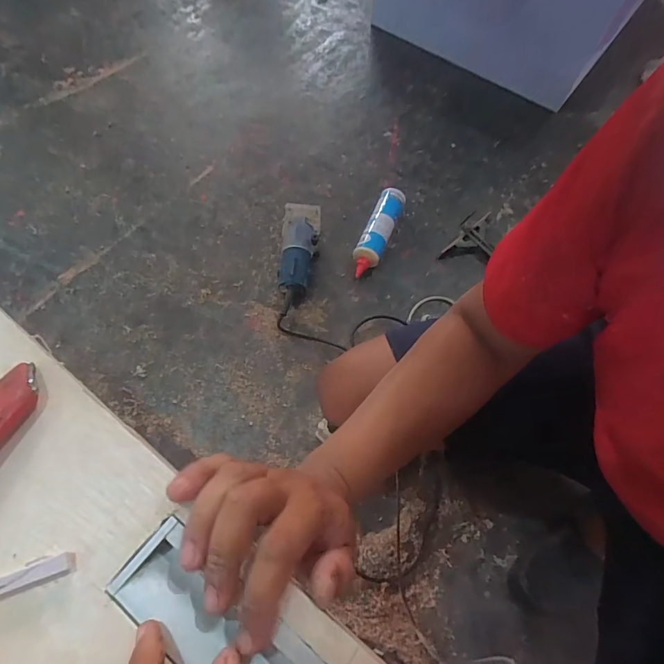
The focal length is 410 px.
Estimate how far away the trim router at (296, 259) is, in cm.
93.2
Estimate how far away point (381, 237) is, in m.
0.97
